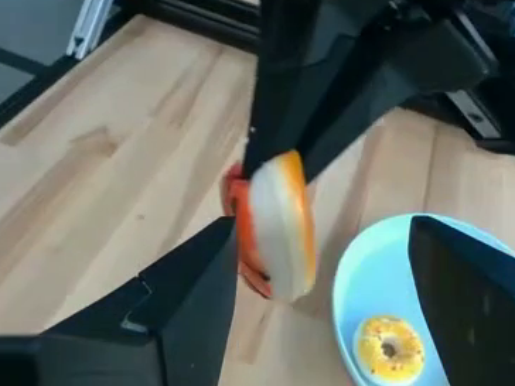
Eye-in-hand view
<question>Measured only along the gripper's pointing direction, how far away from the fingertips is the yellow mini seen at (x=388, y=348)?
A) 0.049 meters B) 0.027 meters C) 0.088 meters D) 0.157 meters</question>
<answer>D) 0.157 meters</answer>
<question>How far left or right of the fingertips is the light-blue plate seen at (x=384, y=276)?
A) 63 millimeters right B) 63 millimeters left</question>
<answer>A) 63 millimeters right</answer>
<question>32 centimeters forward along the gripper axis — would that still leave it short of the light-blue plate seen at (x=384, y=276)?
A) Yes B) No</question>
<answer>B) No</answer>
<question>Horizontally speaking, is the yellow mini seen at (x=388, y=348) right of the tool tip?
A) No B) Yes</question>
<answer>B) Yes</answer>
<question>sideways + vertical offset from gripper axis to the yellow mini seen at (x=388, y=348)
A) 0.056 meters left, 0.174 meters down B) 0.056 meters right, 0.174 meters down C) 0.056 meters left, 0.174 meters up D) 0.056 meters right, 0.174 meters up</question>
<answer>B) 0.056 meters right, 0.174 meters down</answer>
